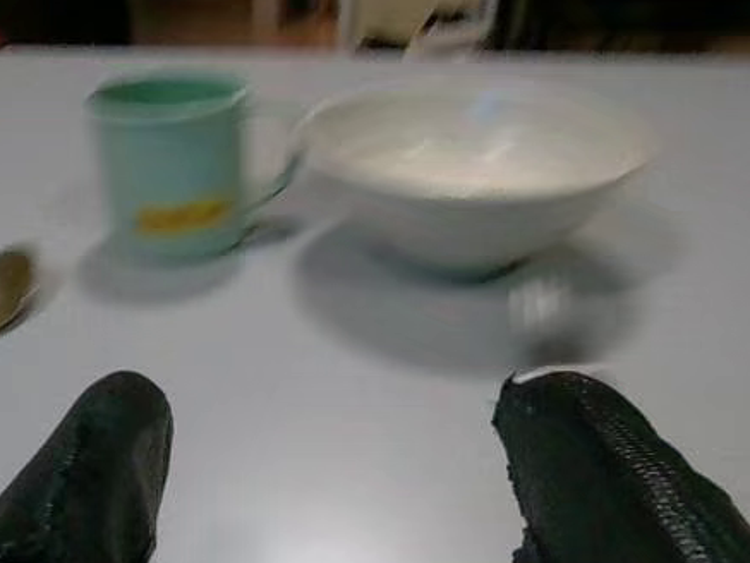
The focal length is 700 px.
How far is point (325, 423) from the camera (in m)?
0.27
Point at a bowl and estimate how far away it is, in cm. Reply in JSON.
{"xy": [476, 175], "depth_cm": 37.2}
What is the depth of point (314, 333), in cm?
31.1
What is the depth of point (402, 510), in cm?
22.9
